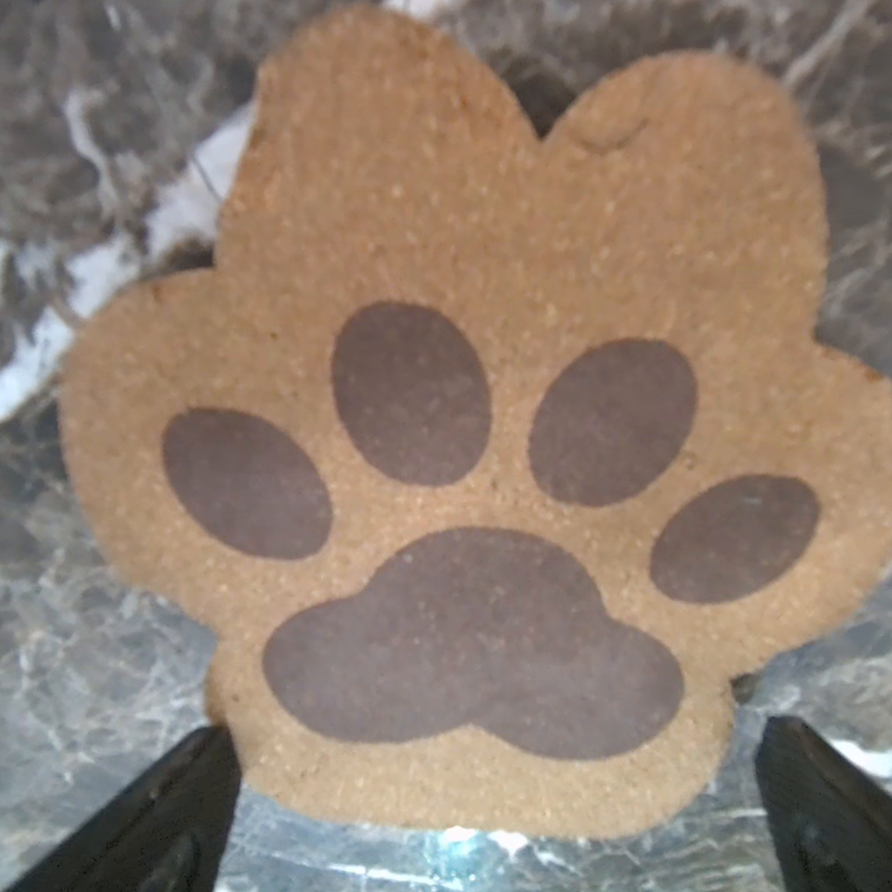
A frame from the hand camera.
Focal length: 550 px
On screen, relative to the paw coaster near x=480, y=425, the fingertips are lower.
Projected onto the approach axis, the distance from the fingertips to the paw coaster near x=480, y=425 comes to 0.5cm.
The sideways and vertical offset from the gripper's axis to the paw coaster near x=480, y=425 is 0.1cm to the left and 5.5cm up.
